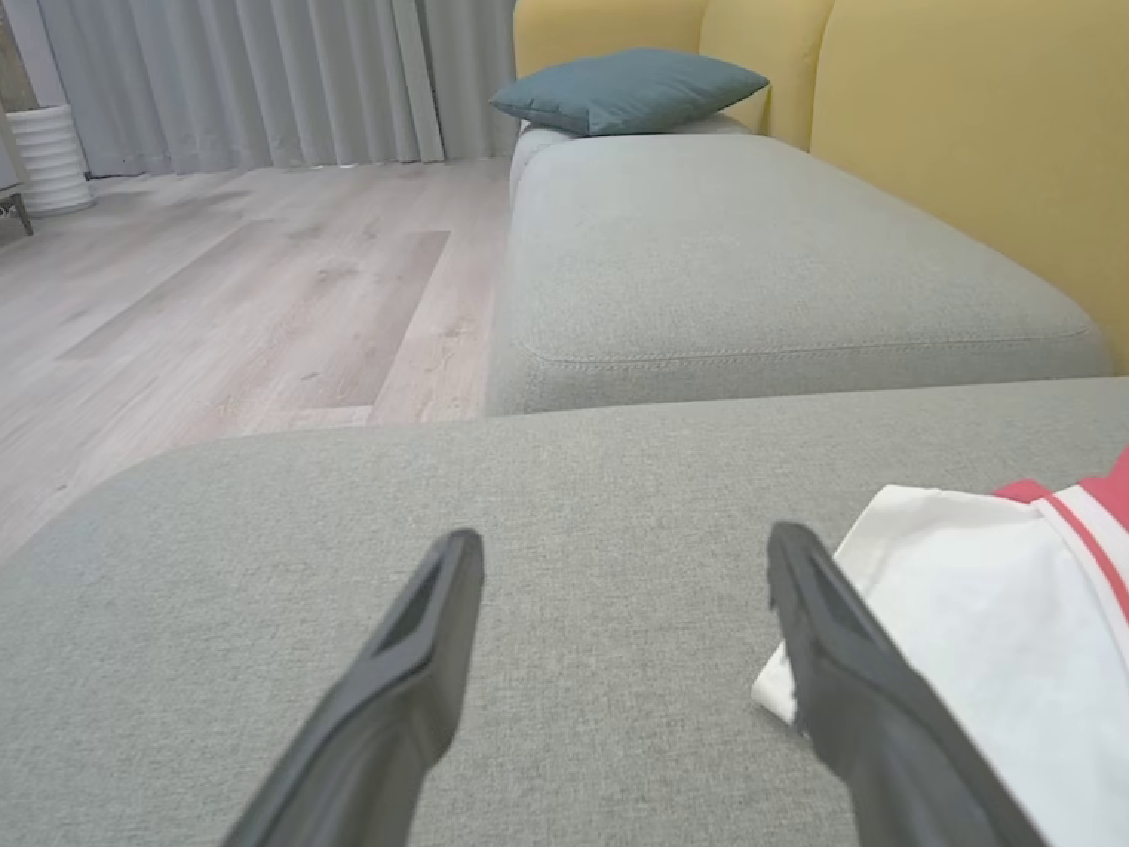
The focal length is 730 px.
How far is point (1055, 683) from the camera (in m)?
0.207
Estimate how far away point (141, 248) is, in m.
2.231
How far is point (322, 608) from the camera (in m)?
0.290
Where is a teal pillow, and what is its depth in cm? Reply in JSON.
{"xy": [638, 92], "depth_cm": 154.4}
